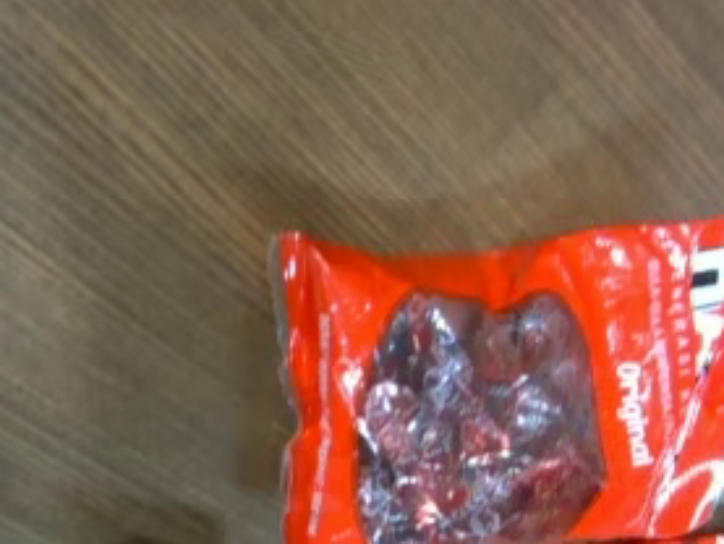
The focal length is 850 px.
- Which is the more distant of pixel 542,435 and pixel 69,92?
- pixel 542,435
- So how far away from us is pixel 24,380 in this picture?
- about 215 millimetres
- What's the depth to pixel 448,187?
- about 252 millimetres
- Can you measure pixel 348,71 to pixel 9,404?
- about 127 millimetres
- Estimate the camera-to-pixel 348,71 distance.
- about 231 millimetres
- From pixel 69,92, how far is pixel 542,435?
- about 153 millimetres
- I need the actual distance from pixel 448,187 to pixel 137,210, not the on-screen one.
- about 89 millimetres
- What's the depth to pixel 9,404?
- about 215 millimetres
